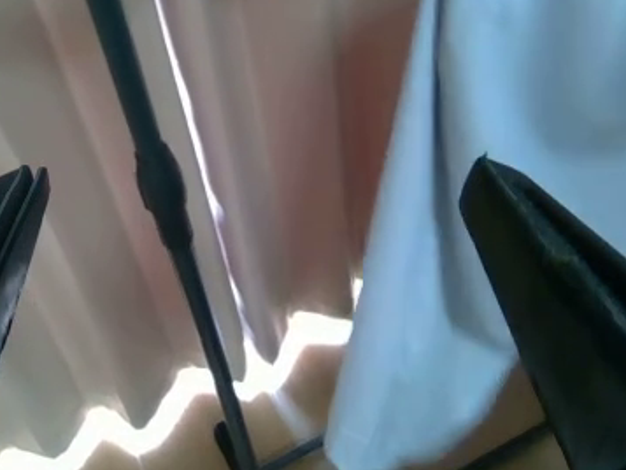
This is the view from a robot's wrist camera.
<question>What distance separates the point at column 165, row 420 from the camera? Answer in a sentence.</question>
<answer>I'd estimate 110.9 cm.</answer>
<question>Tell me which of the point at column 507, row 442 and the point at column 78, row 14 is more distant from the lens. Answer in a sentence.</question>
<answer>That's the point at column 507, row 442.</answer>
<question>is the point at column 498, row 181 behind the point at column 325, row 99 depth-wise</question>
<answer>No</answer>
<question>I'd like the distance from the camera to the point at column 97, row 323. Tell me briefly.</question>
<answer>About 86.4 cm.</answer>
